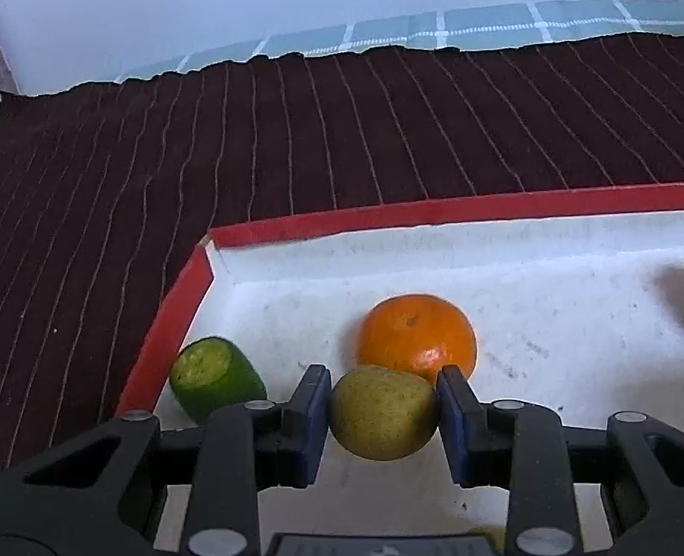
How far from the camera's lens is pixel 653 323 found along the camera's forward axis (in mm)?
200

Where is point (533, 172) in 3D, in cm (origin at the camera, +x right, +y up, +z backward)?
(10.4, 5.7, -28.9)

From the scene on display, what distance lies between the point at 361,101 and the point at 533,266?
0.203 meters

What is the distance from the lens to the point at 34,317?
11.56 inches

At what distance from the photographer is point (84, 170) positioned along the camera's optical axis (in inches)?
16.02

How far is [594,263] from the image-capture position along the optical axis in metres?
0.229

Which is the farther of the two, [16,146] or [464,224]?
[16,146]

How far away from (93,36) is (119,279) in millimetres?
780

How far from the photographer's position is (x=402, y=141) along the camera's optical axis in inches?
13.21

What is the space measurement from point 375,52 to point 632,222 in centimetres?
28.8

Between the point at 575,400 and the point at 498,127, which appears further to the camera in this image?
the point at 498,127

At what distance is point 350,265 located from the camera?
252mm

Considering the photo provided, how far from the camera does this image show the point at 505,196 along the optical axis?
0.737ft

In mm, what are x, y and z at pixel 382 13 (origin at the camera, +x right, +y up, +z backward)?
(55, 383, -748)

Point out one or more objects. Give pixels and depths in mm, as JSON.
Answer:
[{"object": "red-rimmed white tray", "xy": [538, 204], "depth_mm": 223}, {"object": "small yellow-brown fruit", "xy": [383, 411], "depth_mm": 131}, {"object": "dark striped cloth", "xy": [240, 167], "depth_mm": 355}]

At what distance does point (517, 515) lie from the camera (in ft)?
0.220

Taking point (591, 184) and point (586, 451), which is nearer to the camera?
point (586, 451)

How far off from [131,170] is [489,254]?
0.903ft
